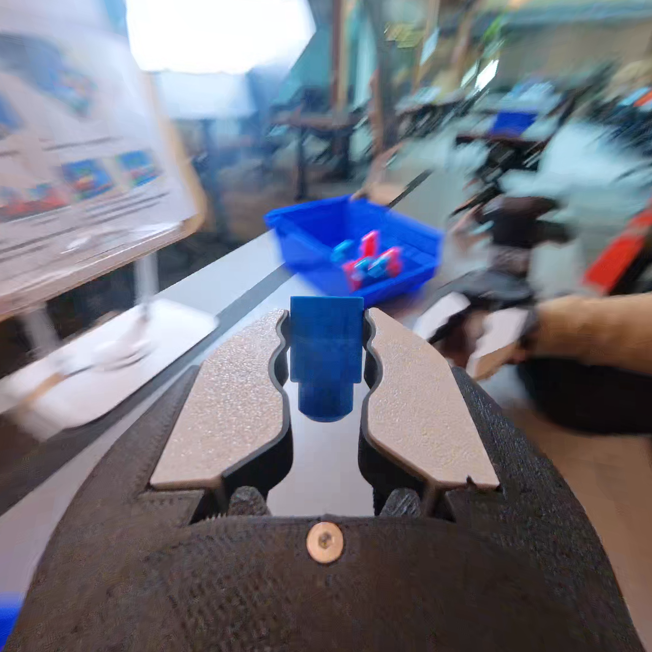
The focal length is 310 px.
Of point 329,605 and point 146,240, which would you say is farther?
point 146,240

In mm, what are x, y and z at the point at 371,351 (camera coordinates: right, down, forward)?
(15, 9, 101)

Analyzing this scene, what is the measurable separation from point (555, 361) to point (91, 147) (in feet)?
2.060

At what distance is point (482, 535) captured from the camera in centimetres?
5.3

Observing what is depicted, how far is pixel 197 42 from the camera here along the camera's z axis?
20.96 inches

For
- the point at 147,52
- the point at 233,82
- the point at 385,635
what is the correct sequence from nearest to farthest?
the point at 385,635, the point at 147,52, the point at 233,82

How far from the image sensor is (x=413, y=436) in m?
0.072

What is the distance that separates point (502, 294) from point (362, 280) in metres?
0.251

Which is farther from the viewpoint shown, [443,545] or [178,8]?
[178,8]

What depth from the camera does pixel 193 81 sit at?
0.596 meters

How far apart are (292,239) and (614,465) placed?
1.818 feet

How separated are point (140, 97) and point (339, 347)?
445mm

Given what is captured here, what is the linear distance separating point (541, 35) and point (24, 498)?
757.5cm

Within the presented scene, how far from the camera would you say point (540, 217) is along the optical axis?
0.905 ft

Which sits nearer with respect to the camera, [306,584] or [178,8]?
[306,584]

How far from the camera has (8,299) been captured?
27.6 cm

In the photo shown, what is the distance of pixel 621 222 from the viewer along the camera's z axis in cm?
303.7

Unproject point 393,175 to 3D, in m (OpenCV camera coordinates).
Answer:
(0.329, -0.731, 1.512)

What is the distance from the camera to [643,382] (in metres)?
0.391

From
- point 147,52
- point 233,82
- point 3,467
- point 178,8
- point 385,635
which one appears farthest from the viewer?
point 233,82

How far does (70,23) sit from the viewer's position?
1.057 ft

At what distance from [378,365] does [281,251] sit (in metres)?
0.606

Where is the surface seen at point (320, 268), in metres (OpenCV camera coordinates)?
(-0.008, -0.099, 0.535)
